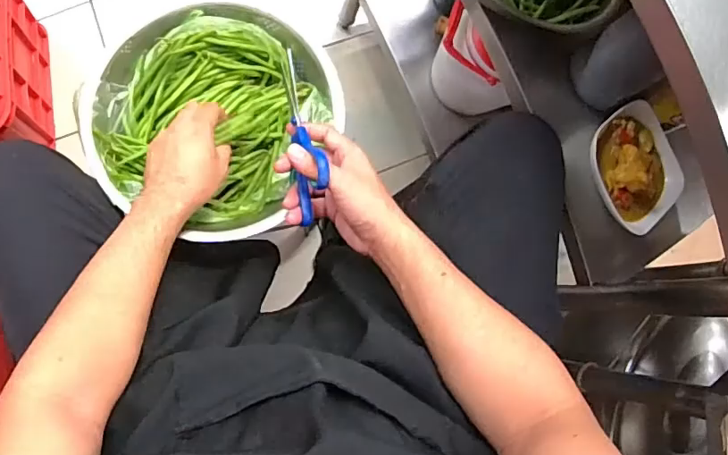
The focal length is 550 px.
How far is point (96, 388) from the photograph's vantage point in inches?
15.86

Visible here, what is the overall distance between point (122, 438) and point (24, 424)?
105 millimetres

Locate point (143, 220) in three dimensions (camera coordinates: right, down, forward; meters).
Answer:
(-0.212, -0.004, 0.500)

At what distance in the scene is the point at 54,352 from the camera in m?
0.38

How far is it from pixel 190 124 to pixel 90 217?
14.0 cm

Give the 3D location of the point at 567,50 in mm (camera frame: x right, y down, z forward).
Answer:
(288, -223, 683)

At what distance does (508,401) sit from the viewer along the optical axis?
46.4 cm

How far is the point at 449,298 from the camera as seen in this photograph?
0.50 m

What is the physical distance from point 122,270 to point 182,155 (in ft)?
0.46

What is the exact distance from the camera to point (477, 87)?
852 mm

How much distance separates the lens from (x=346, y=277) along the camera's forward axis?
1.949ft

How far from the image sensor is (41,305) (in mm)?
444

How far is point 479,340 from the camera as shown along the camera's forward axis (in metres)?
0.48

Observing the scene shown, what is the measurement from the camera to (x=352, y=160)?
1.772 feet

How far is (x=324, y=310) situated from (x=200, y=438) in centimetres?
22.2

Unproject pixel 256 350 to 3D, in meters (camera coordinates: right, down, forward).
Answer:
(-0.090, 0.109, 0.466)
